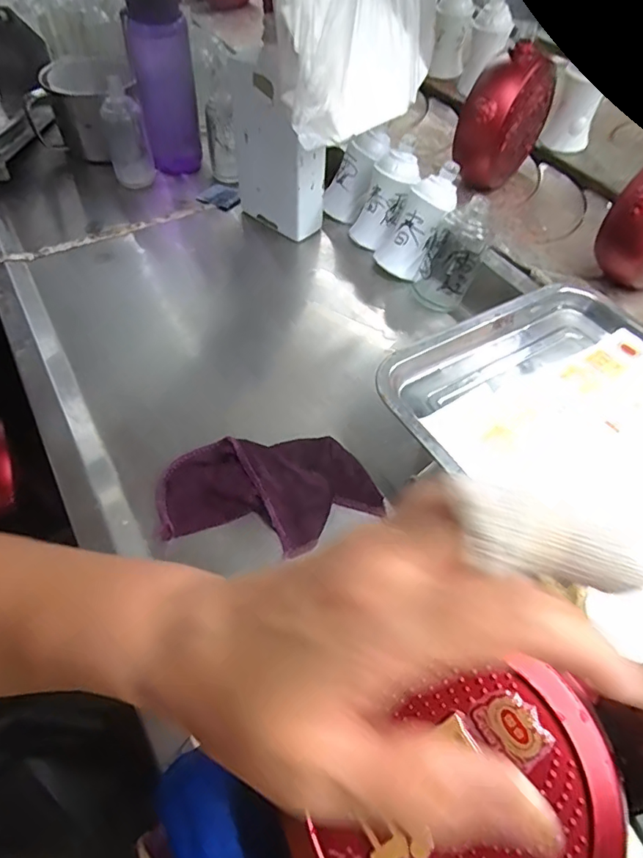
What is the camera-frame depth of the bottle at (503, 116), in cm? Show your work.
Opposite edges: (537, 47), (468, 187)
Actual span across the view ≈ 18.5 cm
Span in the image = √((537 - 468)² + (187 - 47)²) = 156 px
Focal length ≈ 500 px
Depth = focal length × actual span / span in the image = 500 × 18.5 / 156 = 59.3 cm
